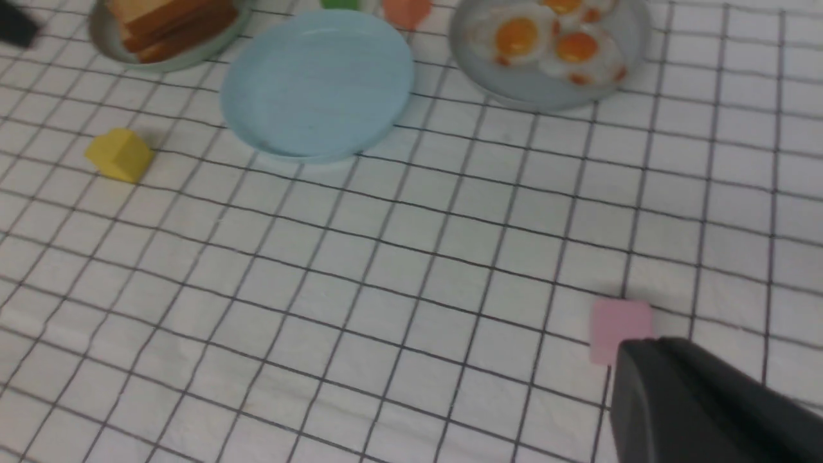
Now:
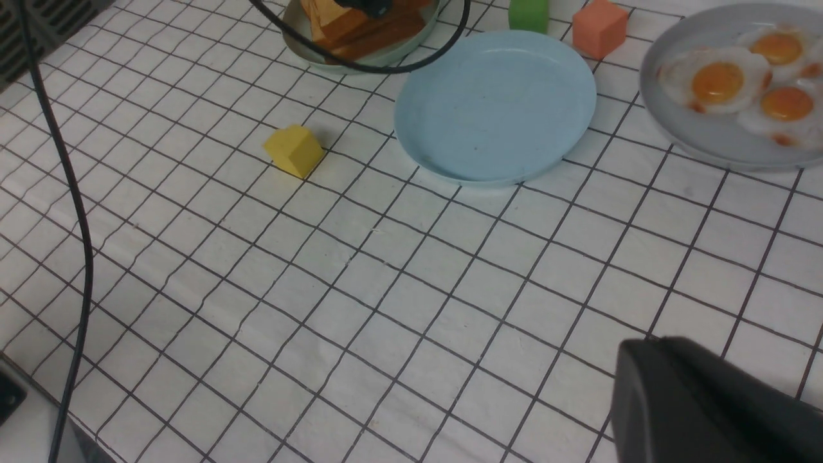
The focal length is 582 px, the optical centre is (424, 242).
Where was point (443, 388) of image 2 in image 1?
[314, 357]
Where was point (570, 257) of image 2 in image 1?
[415, 213]
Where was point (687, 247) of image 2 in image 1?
[513, 186]
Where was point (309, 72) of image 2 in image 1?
[125, 76]
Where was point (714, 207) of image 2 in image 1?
[530, 147]
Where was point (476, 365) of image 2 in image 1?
[342, 329]
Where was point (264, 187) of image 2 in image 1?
[94, 198]
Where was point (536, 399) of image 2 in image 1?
[403, 347]
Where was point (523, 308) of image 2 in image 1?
[379, 268]
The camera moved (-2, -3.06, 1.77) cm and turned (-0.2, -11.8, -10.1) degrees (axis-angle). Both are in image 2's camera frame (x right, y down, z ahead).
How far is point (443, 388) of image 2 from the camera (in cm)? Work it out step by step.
In image 1: (314, 357)
Lens distortion: small
Corrected for the turn = (314, 357) rotated by (0.2, 11.8, 10.1) degrees = (417, 342)
Parallax in y = 342 - 388 = -46 px
Pixels from centre = 342 - 242 = 100 px
Depth = (focal length * move down - pixels from centre * move ahead) / parallax = (582 * (-3.06) - 100 * 1.77) / (-46) = (-1780.92 - 177) / (-46) = -1957.92 / (-46) = 42.6 cm
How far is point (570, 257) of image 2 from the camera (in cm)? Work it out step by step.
In image 1: (415, 213)
Lens distortion: small
Corrected for the turn = (415, 213) rotated by (0.2, 11.8, 10.1) degrees = (541, 220)
Parallax in y = 220 - 257 = -37 px
Pixels from centre = 220 - 242 = -22 px
Depth = (focal length * move down - pixels from centre * move ahead) / parallax = (582 * (-3.06) - (-22) * 1.77) / (-37) = (-1780.92 - (-38.94)) / (-37) = -1741.98 / (-37) = 47.1 cm
